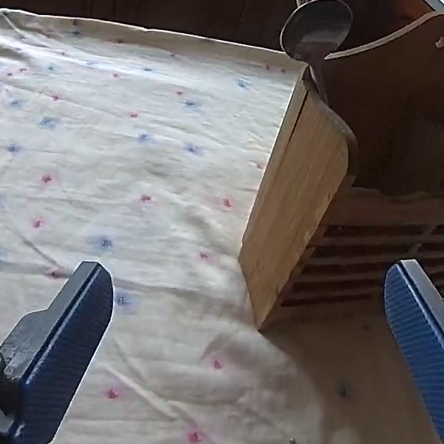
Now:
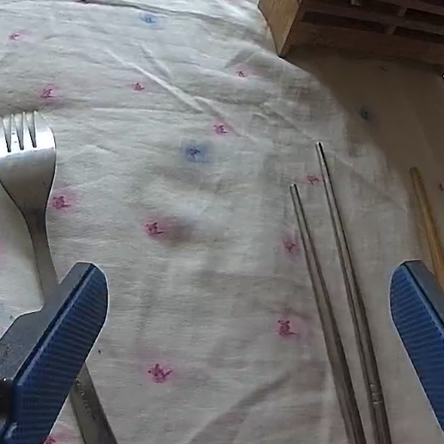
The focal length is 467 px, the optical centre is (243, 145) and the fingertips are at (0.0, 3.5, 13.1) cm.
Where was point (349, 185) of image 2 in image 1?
out of view
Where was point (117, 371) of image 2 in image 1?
out of view
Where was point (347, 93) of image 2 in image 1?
[326, 370]
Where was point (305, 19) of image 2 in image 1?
[285, 304]
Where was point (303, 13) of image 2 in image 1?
[282, 301]
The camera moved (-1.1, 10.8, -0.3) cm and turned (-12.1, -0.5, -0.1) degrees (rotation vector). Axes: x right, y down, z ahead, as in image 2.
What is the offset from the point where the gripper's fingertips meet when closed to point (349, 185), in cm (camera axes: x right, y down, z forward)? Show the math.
Same point in image 1: out of view, so can't triangulate
Depth ≈ 22.7 cm
Right of the camera = (x - centre x) × depth / focal length = (349 - 243) × 22.7 / 467 = 5.2 cm
Down from the camera = (y - centre y) × depth / focal length = (185 - 145) × 22.7 / 467 = 1.9 cm
From the fingertips = (right, down, depth) - fingertips = (5.2, 1.9, 22.7) - (0.0, 3.5, 13.1) = (5.2, -1.6, 9.6) cm
Between the fingers? no
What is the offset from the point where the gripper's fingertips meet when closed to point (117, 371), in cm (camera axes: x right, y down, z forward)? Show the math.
Same point in image 1: out of view, so can't triangulate
Depth ≈ 14.2 cm
Right of the camera ≈ -4.3 cm
Down from the camera ≈ 7.7 cm
From the fingertips = (right, down, depth) - fingertips = (-4.3, 7.7, 14.2) - (0.0, 3.5, 13.1) = (-4.3, 4.2, 1.1) cm
Between the fingers? no
